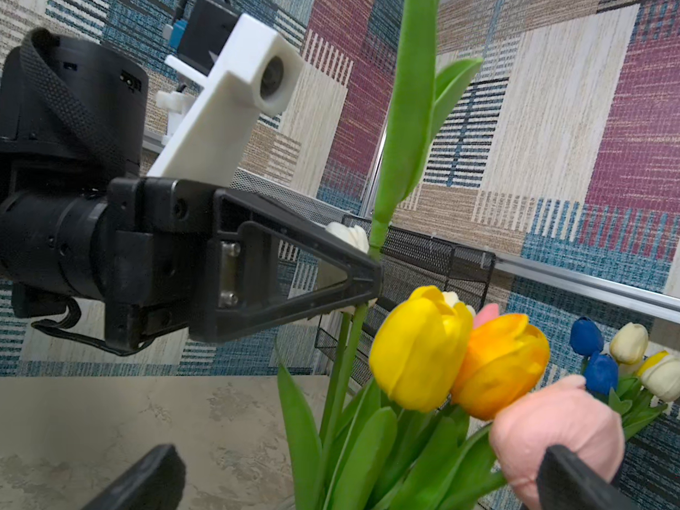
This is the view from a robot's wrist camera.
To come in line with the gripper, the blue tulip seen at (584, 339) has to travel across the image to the left.
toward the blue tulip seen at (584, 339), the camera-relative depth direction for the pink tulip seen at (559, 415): farther
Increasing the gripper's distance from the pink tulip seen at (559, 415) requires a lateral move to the left.
